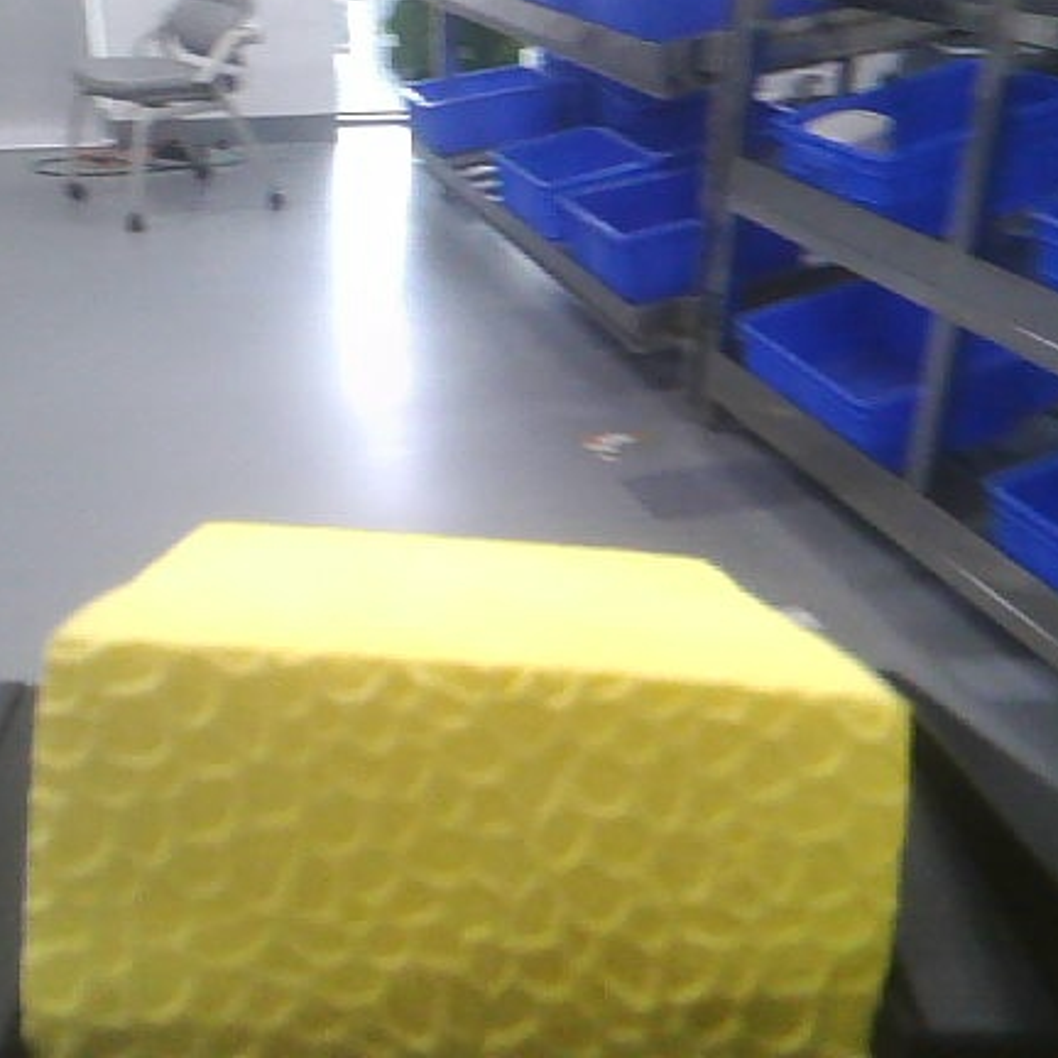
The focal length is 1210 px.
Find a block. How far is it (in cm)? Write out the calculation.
Pixel: (383, 794)
Endpoints: (33, 791), (904, 791)
Size in the image = 904 - 33 = 871 px
Real size: about 5.3 cm
Depth = focal length * real size / size in the image = 1210 * 5.3 / 871 = 7.4 cm
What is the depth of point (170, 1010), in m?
0.07
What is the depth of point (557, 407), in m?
2.66
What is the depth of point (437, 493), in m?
2.32
